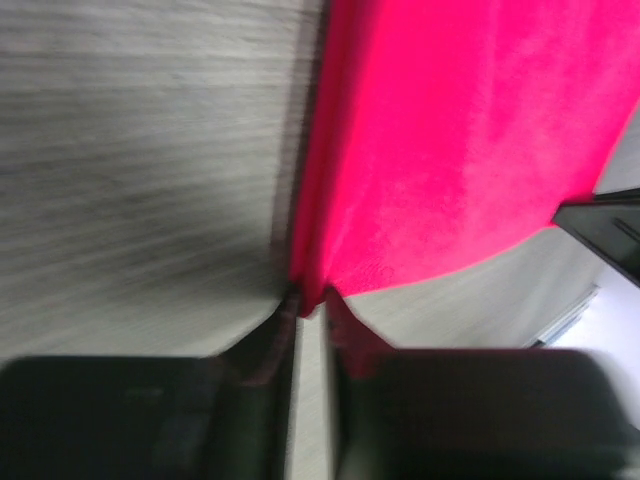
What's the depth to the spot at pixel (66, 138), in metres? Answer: Measured from the camera, the spot at pixel (66, 138) is 0.080 metres away.
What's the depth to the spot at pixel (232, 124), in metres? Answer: Measured from the camera, the spot at pixel (232, 124) is 0.102 metres away.
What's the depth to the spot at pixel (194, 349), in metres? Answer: Measured from the camera, the spot at pixel (194, 349) is 0.136 metres away.
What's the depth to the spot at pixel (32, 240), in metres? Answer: Measured from the camera, the spot at pixel (32, 240) is 0.086 metres away.
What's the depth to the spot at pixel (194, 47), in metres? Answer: Measured from the camera, the spot at pixel (194, 47) is 0.087 metres away.
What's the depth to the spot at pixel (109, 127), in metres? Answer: Measured from the camera, the spot at pixel (109, 127) is 0.084 metres away.
